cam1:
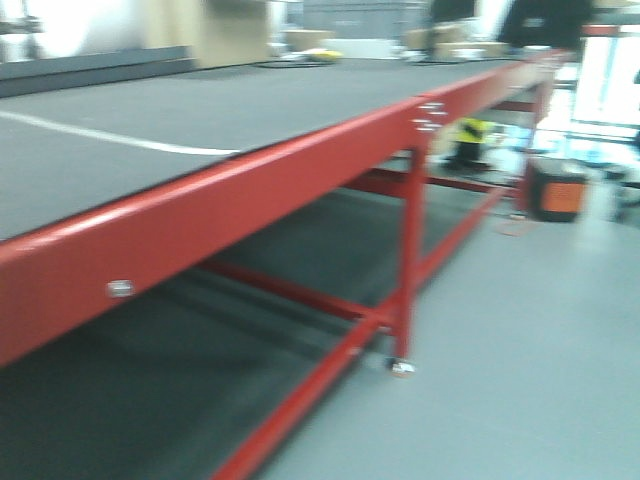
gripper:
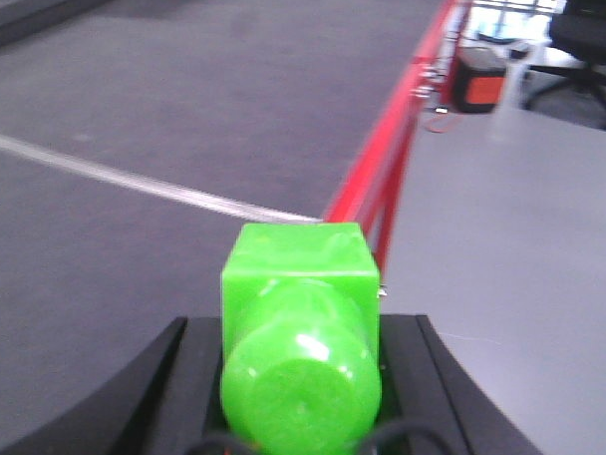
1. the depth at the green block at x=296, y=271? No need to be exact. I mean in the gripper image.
10 centimeters
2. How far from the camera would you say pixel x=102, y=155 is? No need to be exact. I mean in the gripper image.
79 centimeters
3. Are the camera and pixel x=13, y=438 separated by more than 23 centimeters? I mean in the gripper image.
Yes
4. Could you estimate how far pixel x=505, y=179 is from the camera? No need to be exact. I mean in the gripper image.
211 centimeters
